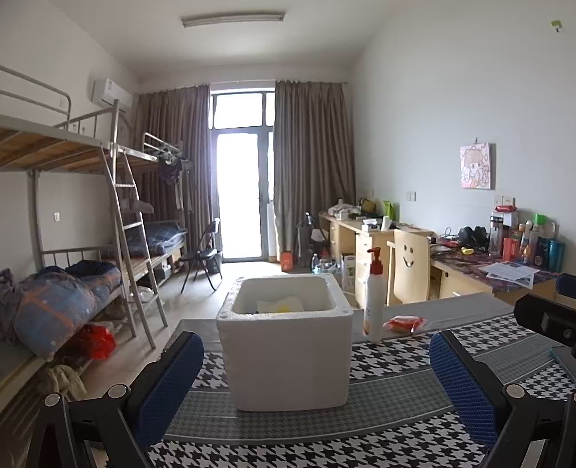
1. Give a pixel on a white foam box, and its distance along the optical axis in feet. Answer in JSON.
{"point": [287, 352], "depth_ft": 1}
2. From this vantage point, how far off is the point at (215, 67) (feet)? Answer in JSON.
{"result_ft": 12}
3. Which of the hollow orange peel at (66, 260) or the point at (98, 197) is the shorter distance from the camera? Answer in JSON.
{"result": null}
4. Find the depth of the point at (183, 237). Report lengths in feet. Answer in JSON.
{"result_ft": 12}
